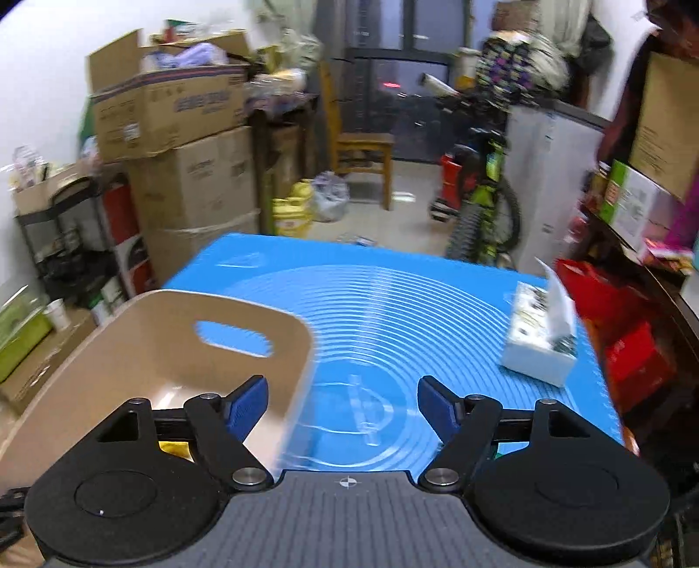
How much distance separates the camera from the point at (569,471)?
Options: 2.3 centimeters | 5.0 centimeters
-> 5.0 centimeters
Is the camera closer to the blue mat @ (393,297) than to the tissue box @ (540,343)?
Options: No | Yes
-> No
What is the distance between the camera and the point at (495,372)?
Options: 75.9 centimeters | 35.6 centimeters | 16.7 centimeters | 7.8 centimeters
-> 35.6 centimeters
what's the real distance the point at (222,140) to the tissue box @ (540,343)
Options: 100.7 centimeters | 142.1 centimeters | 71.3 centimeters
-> 100.7 centimeters
